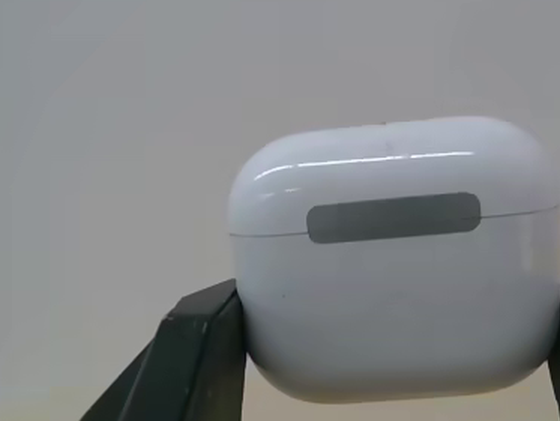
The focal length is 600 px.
- How wide is the white case, so I know how far to open the claw? Roughly is fine.
- approx. 5 cm
- What distance is the white case from the camera at? Roughly is fine.
- approx. 8 cm
